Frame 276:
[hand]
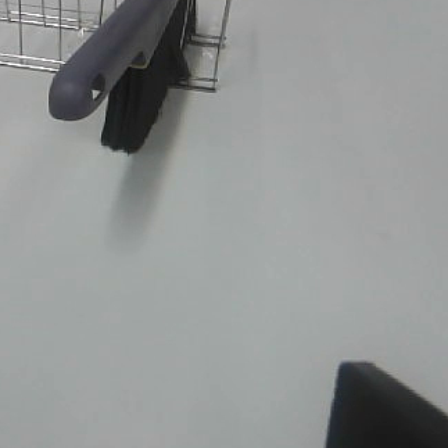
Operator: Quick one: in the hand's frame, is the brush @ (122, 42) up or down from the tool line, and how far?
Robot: You need 0.027 m up.
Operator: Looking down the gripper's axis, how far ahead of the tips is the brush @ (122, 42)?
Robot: 0.364 m along the approach axis.
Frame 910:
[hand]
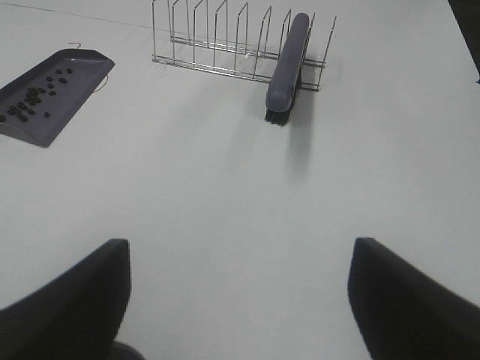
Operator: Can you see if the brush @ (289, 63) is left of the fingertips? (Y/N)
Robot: N
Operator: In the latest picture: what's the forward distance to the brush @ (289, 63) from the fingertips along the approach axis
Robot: 0.387 m.
